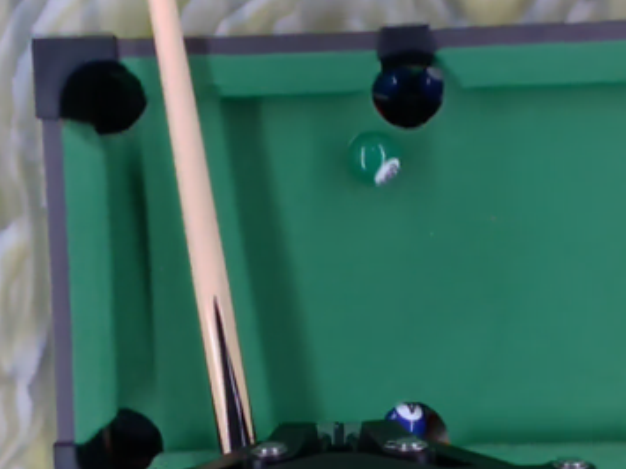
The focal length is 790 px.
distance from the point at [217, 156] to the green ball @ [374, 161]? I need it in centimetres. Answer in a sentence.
From the point at [217, 156] to the green ball @ [374, 161] it is 8 centimetres.
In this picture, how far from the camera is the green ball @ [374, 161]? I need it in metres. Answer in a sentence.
The green ball @ [374, 161] appears at a camera distance of 0.37 metres.
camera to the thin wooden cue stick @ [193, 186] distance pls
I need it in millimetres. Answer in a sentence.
From the lens, the thin wooden cue stick @ [193, 186] is about 367 millimetres away.
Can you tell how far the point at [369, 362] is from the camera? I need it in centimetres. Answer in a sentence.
The point at [369, 362] is at a depth of 40 centimetres.
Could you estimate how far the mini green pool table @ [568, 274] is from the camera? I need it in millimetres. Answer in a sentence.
In camera coordinates, the mini green pool table @ [568, 274] has a depth of 390 millimetres.
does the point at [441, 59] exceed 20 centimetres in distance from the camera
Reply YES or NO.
YES
